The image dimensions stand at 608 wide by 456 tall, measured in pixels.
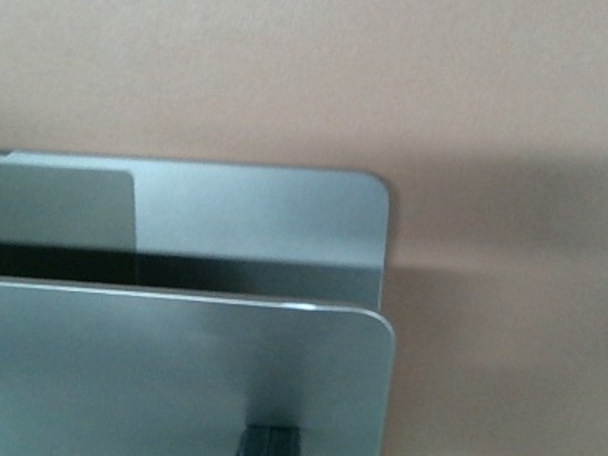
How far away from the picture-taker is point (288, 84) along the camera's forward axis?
19.9cm

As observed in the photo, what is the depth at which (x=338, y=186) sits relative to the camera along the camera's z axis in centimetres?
19.8

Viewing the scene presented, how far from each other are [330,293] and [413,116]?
0.064 meters

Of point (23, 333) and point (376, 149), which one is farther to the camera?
point (376, 149)

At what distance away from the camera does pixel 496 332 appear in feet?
0.705

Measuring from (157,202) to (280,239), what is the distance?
0.138 feet

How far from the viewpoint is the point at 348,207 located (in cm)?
19.9

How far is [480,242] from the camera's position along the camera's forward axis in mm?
207

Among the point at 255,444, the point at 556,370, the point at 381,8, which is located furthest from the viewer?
the point at 556,370

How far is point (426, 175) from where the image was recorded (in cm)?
20.3

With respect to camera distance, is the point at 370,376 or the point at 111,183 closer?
the point at 370,376

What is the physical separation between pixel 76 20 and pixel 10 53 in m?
0.025

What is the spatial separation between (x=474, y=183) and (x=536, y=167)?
2.0 centimetres

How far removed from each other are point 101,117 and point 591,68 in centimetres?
15.7

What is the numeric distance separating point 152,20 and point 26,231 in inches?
3.23

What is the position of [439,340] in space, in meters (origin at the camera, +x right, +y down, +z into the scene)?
(0.048, 0.040, 0.217)

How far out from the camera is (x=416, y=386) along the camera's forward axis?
22.3cm

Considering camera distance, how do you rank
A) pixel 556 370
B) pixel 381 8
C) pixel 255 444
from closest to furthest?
1. pixel 255 444
2. pixel 381 8
3. pixel 556 370

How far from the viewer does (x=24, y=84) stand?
20.5cm

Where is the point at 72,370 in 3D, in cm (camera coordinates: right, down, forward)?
(-5.8, 3.6, 15.6)

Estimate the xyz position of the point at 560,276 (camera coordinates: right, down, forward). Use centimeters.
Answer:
(8.7, 1.6, 20.8)

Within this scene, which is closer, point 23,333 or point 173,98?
point 23,333

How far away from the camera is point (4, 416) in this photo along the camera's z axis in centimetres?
16.3
